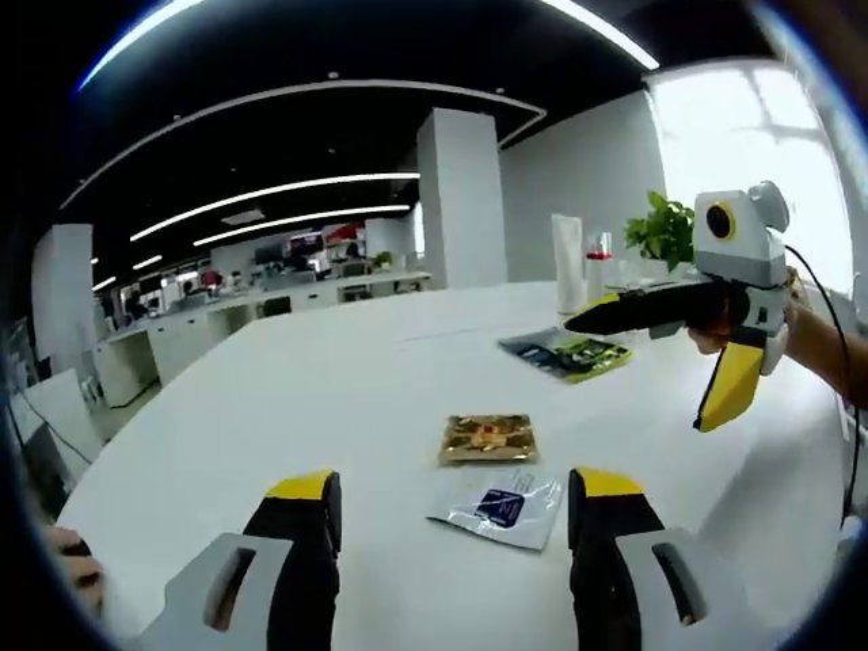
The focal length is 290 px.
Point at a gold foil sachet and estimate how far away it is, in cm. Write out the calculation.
Position in the image: (488, 437)
Edges: (443, 440), (533, 437)
Size in pixels = √((533 − 443)² + (440 − 437)²) = 90 px
Physical size ≈ 6.2 cm
Distance = focal length × physical size ÷ size in pixels = 290 × 6.2 ÷ 90 = 20.0 cm
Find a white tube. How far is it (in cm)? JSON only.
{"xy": [567, 265], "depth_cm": 39.9}
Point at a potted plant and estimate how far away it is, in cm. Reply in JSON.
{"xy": [662, 228], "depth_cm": 67.5}
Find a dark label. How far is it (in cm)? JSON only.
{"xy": [499, 507], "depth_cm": 13.2}
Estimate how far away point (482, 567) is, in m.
0.098
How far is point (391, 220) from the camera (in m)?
4.805
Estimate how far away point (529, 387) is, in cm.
26.2
